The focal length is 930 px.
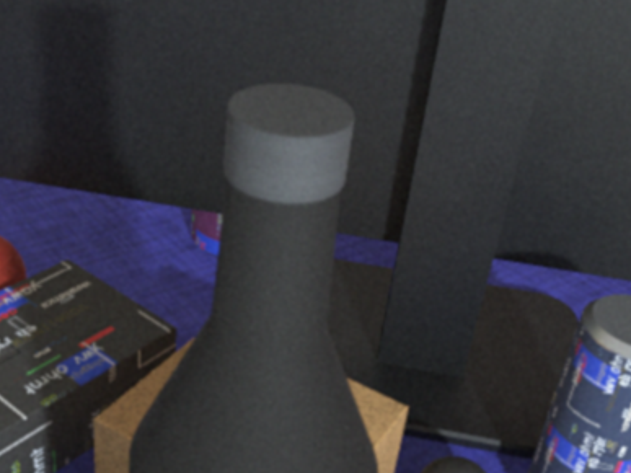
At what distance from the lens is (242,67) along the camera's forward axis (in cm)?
54.0

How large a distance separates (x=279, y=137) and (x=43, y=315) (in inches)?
14.50

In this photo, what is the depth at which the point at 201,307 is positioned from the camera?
0.648 metres

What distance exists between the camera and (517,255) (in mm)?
580

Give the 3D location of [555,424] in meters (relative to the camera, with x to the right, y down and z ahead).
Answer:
(0.123, 0.097, 0.486)

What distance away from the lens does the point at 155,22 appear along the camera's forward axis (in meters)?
0.532

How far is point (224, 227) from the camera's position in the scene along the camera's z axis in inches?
9.09

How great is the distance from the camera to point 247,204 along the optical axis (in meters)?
0.220

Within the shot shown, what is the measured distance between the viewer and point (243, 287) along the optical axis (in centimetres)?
23.1

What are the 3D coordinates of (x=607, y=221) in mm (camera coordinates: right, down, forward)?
(172, -9, 561)

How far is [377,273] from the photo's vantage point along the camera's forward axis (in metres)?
0.692

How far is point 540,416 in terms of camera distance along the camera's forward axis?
57.8 cm

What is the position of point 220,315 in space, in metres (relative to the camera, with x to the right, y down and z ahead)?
(-0.025, 0.021, 0.241)
